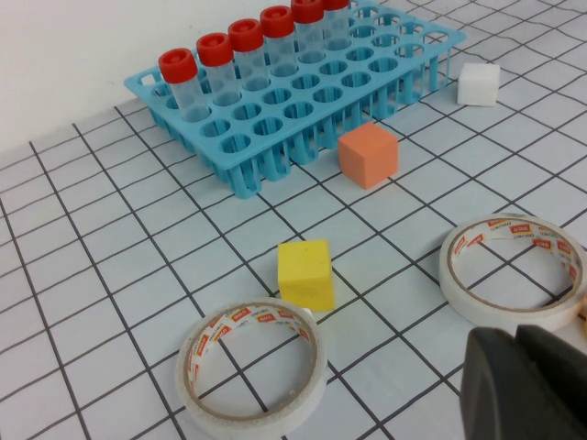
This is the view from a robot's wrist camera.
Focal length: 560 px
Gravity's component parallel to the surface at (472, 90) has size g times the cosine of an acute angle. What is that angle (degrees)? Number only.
4

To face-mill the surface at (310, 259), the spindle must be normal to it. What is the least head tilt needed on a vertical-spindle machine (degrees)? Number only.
1

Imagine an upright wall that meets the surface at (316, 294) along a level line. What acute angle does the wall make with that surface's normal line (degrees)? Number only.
89

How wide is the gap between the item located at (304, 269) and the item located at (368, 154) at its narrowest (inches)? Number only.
3.9

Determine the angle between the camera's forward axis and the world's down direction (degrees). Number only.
48

